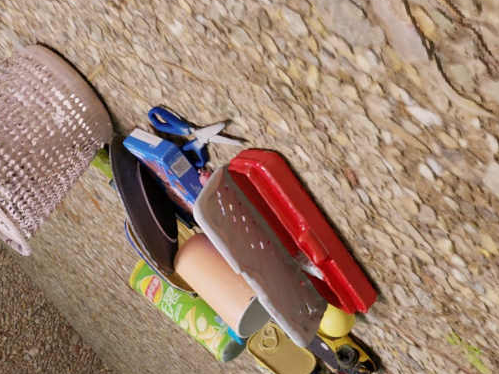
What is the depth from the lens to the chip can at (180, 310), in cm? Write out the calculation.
Edge pixels: (134, 265), (240, 354)
Physical span across the line of sight ≈ 22.0 cm
Span in pixels = √((240 - 134)² + (354 - 265)²) = 138 px
Focal length ≈ 920 px
Distance from the camera = focal length · physical span / span in pixels = 920 · 22.0 / 138 = 146.7 cm
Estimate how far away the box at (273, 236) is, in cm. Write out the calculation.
Edge pixels: (242, 150), (362, 313)
Physical span across the line of sight ≈ 19.7 cm
Span in pixels = √((362 - 242)² + (313 - 150)²) = 202 px
Distance from the camera = focal length · physical span / span in pixels = 920 · 19.7 / 202 = 89.7 cm
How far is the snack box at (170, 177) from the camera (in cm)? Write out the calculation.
Edge pixels: (124, 138), (193, 216)
Physical span across the line of sight ≈ 12.1 cm
Span in pixels = √((193 - 124)² + (216 - 138)²) = 104 px
Distance from the camera = focal length · physical span / span in pixels = 920 · 12.1 / 104 = 107.0 cm
